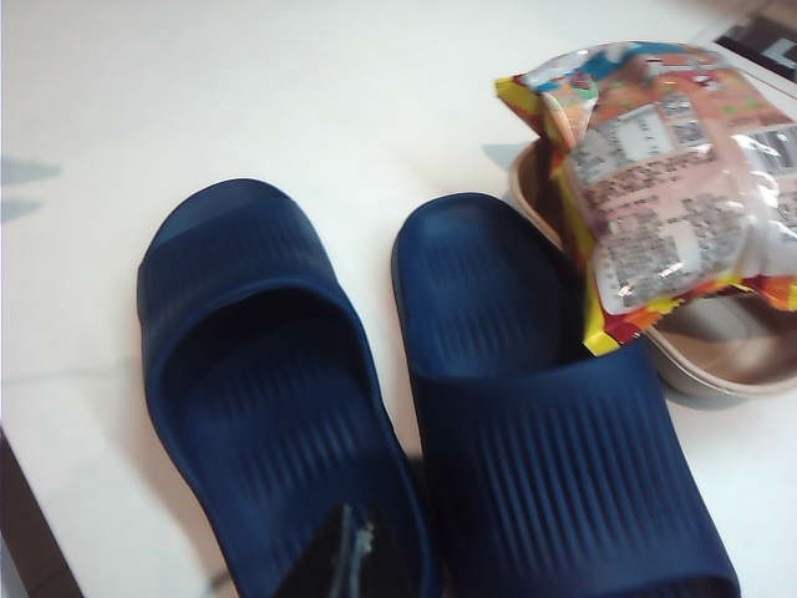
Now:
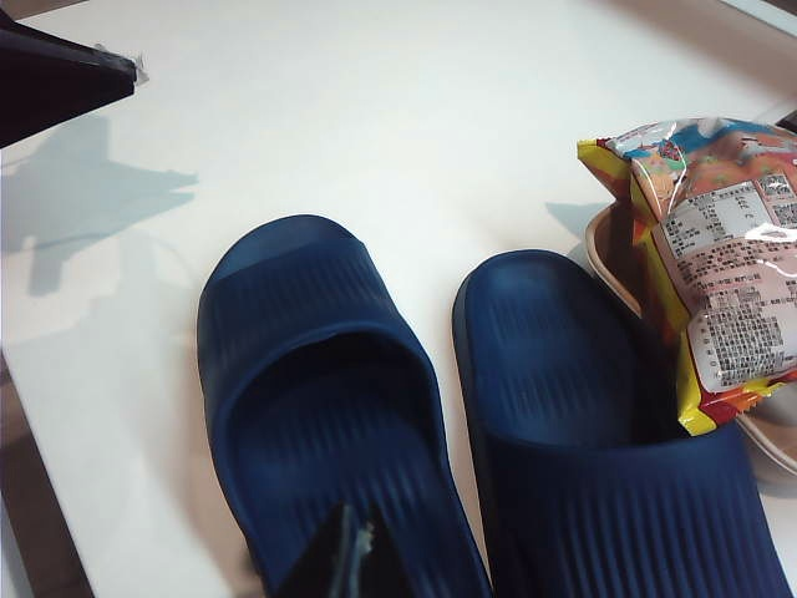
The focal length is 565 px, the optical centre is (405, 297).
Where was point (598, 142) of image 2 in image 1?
[514, 79]
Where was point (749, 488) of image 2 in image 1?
[656, 401]
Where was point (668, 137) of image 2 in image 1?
[578, 67]
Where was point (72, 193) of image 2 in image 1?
[11, 179]
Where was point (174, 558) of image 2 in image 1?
[134, 515]
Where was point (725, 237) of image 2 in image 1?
[626, 162]
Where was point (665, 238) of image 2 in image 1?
[574, 169]
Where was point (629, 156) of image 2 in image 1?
[541, 89]
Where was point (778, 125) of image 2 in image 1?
[716, 42]
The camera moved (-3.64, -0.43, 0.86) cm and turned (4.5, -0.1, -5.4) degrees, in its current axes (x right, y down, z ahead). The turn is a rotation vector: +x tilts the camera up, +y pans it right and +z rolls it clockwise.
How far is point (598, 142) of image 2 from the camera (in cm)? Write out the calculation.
Match in image 1: (514, 79)
Lens distortion: small
Without the rotation = (514, 79) rotated by (-4.5, 0.1, 5.4) degrees = (530, 139)
Shift in x = 530 - 598 = -68 px
Pixels from centre = 530 - 405 = 125 px
Depth = (focal length * move right - pixels from centre * move ahead) / shift = (565 * (-3.64) - 125 * 0.86) / (-68) = (-2056.6 - 107.5) / (-68) = -2164.1 / (-68) = 31.8 cm
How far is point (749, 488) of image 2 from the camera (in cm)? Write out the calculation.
Match in image 1: (656, 401)
Lens distortion: small
Without the rotation = (656, 401) rotated by (-4.5, 0.1, 5.4) degrees = (649, 472)
Shift in x = 649 - 749 = -100 px
Pixels from centre = 649 - 405 = 244 px
Depth = (focal length * move right - pixels from centre * move ahead) / shift = (565 * (-3.64) - 244 * 0.86) / (-100) = (-2056.6 - 209.84) / (-100) = -2266.44 / (-100) = 22.7 cm
